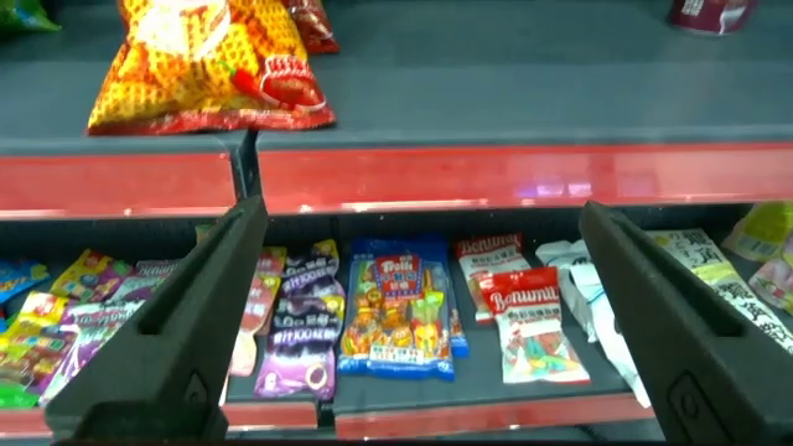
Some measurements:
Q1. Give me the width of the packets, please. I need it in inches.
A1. My estimate is 5.3 in.

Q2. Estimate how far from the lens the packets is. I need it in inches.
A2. Maybe 20.7 in.

